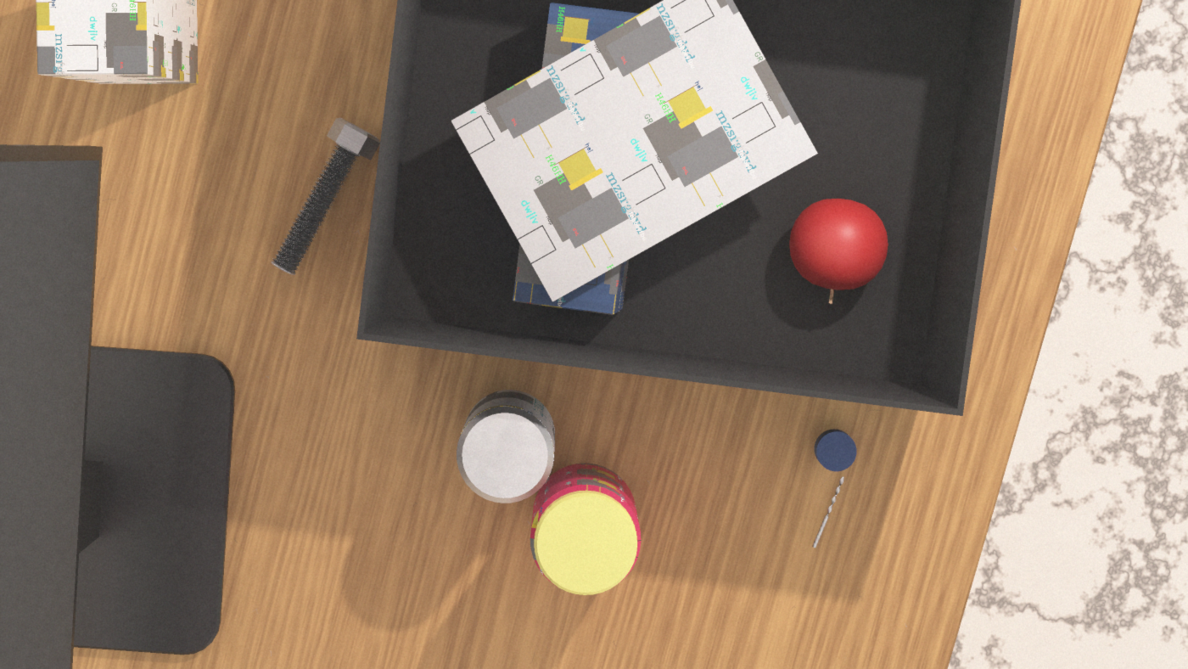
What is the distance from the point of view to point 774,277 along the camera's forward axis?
67.28 inches

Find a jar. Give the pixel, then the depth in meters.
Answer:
(585, 529), 1.585 meters

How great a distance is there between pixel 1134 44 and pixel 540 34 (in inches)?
39.63

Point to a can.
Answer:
(507, 446)

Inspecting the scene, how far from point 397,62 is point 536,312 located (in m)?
0.251

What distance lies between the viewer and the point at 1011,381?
1719 millimetres

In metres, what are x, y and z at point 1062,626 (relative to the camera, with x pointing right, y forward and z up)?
(0.503, 2.538, -0.314)

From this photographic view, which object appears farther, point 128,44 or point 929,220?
point 929,220

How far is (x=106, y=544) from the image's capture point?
1.712m

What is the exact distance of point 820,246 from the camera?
1.642 m

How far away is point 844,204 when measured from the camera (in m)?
1.654

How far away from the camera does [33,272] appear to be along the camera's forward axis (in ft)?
4.565

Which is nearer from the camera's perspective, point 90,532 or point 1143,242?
point 90,532

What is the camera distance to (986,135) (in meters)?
1.571

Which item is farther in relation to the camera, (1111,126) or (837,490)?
(1111,126)

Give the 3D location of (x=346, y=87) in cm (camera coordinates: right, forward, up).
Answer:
(-17.8, 169.9, 17.7)

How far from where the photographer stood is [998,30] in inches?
62.07

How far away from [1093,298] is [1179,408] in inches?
5.92

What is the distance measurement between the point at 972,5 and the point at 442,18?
38.0 centimetres
